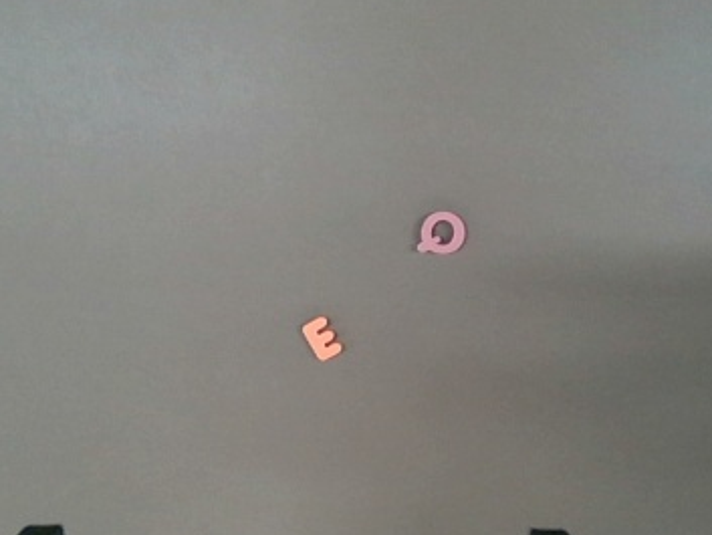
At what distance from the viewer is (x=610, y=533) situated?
63.4 centimetres

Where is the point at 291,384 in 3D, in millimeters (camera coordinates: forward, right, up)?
(624, -52, -93)

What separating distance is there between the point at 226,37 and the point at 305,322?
0.23 metres

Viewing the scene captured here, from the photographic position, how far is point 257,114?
59.5cm

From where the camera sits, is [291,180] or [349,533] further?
[349,533]

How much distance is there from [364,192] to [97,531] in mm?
360

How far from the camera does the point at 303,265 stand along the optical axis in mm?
610

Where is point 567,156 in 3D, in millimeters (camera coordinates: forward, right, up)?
(593, 160, 84)

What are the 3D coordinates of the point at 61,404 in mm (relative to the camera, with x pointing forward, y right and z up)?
(632, -241, -112)

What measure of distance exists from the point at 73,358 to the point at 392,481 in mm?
276

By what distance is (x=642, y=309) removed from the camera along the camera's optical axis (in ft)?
1.99

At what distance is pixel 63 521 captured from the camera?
64.7 centimetres

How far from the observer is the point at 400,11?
1.906 ft

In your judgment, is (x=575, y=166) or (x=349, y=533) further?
(x=349, y=533)

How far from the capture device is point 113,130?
60.0 cm

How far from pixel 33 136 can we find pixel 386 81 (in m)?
0.28

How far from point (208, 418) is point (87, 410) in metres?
0.10

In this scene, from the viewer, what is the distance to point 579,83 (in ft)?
1.92

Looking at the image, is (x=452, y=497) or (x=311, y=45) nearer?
(x=311, y=45)

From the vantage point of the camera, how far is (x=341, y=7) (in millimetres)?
582

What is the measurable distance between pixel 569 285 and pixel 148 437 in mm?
358
